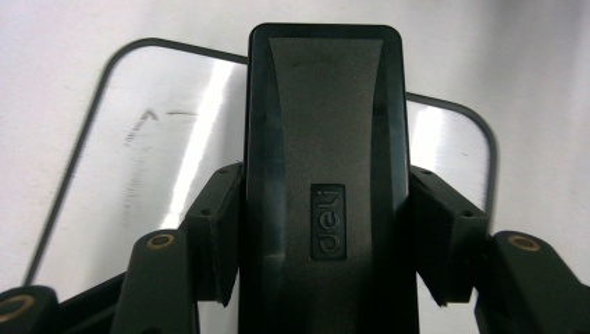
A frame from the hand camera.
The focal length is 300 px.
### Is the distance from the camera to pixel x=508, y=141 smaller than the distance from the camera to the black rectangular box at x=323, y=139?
no

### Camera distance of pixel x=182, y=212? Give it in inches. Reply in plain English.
In camera coordinates, pixel x=182, y=212 has a depth of 5 in.

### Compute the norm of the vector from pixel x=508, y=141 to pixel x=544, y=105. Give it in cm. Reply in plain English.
The real-world distance between pixel x=508, y=141 and pixel x=544, y=105 is approximately 2 cm.

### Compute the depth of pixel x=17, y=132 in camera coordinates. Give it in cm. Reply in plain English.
Pixel x=17, y=132 appears at a camera distance of 13 cm.

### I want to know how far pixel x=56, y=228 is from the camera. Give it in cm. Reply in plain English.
Pixel x=56, y=228 has a depth from the camera of 11 cm.

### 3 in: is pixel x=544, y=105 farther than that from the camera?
yes

